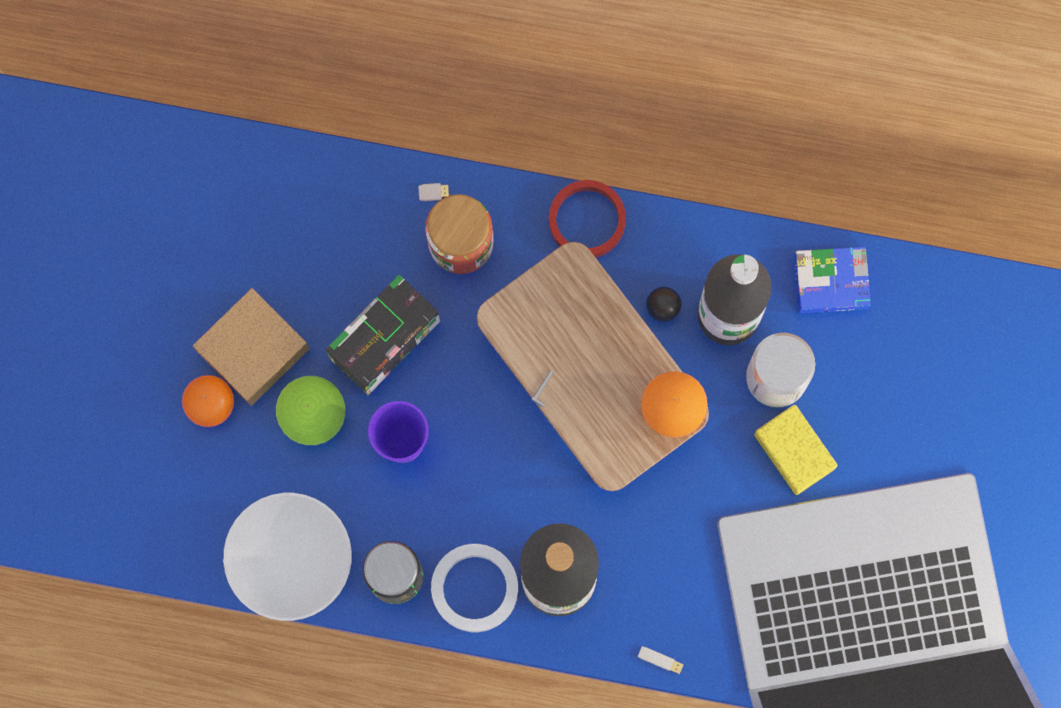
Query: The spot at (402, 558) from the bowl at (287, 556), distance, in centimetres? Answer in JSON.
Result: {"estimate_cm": 18}
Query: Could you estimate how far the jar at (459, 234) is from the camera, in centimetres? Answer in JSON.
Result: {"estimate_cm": 347}
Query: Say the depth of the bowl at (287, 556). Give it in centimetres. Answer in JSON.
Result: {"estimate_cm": 353}
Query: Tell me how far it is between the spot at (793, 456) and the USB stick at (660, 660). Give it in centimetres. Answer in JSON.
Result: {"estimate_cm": 29}
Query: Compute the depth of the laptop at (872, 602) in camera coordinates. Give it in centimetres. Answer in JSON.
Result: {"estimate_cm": 350}
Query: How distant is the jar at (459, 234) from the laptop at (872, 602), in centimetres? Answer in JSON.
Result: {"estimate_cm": 66}
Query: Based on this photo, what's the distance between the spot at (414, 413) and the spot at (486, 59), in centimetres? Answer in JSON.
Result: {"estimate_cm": 53}
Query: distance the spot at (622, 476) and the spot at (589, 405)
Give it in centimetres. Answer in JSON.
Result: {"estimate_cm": 9}
